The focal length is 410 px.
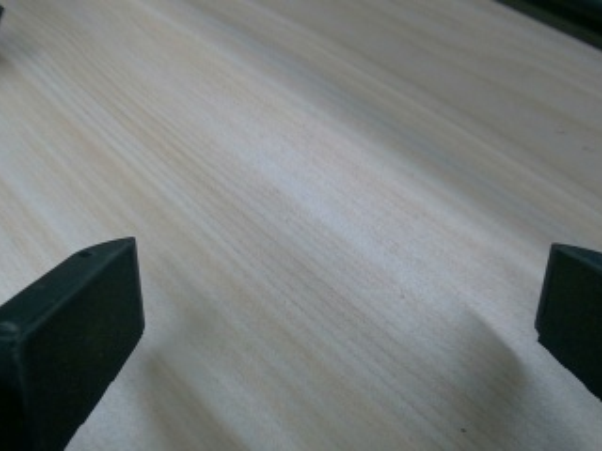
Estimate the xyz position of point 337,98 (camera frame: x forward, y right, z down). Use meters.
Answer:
(0.189, 0.017, -0.059)

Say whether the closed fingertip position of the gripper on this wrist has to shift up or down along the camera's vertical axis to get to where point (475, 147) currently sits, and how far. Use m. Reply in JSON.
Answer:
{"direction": "up", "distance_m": 0.040}

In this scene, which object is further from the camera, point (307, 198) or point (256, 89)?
point (256, 89)

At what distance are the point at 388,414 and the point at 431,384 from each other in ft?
0.054

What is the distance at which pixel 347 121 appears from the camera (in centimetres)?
18.2

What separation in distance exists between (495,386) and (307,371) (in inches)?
2.26

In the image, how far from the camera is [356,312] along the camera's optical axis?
136mm

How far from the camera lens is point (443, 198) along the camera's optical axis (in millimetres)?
162

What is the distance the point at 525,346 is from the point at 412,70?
137 millimetres

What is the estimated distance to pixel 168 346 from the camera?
129mm

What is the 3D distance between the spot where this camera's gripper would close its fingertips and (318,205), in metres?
0.048

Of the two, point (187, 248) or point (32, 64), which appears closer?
point (187, 248)

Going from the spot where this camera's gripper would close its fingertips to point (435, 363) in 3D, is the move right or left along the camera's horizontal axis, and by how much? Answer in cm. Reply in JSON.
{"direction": "right", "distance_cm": 3.3}

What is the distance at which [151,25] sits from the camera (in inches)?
8.25

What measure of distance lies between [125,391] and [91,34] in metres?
0.178

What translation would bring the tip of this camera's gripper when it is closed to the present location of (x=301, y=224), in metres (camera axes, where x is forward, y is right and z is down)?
(0.041, -0.008, -0.007)

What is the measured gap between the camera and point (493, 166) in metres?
0.171

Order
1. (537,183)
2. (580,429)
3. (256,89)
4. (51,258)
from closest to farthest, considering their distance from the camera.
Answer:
(580,429)
(51,258)
(537,183)
(256,89)

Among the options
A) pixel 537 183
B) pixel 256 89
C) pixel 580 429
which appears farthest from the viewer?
pixel 256 89

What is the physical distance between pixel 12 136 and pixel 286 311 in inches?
5.55

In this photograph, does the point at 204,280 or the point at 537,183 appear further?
the point at 537,183

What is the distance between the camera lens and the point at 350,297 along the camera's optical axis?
0.139 meters

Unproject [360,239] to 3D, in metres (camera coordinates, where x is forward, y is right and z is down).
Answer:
(0.151, 0.022, 0.005)

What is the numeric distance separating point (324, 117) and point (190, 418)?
0.129 m

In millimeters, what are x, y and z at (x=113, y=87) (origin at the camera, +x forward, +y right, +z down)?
(186, -86, -63)

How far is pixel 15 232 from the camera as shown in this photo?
0.152 meters

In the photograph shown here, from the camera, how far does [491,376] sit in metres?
0.125
